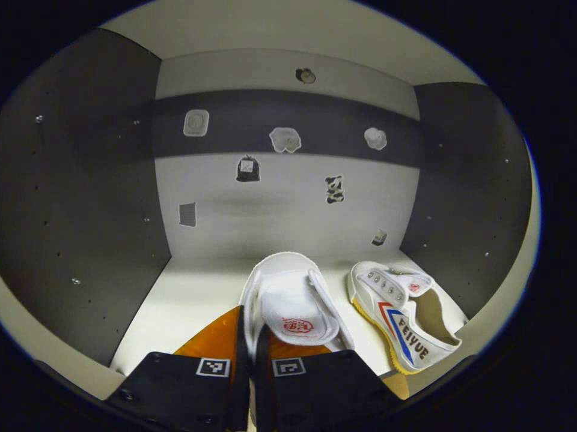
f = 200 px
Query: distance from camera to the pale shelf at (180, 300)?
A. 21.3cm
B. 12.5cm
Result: A. 21.3cm
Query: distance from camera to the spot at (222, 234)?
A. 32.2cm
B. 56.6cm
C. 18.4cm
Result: A. 32.2cm
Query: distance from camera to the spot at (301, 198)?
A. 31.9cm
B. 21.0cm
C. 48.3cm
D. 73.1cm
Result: A. 31.9cm
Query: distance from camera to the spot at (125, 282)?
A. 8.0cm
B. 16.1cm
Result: B. 16.1cm
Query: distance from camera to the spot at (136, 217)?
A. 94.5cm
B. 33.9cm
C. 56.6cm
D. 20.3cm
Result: D. 20.3cm
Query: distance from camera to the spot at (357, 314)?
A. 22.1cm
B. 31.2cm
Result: A. 22.1cm
